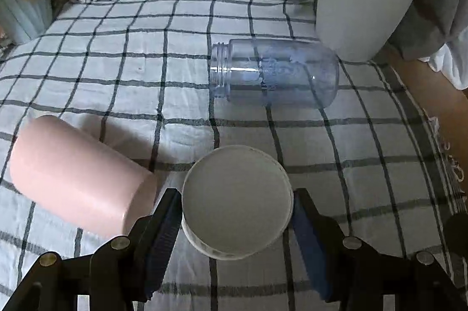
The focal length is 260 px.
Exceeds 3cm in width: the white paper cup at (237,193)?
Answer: yes
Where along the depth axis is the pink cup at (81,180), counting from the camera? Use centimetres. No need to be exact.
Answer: 14cm
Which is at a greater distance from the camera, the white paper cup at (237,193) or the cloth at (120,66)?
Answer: the cloth
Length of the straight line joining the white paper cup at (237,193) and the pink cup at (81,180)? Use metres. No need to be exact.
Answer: 0.11m
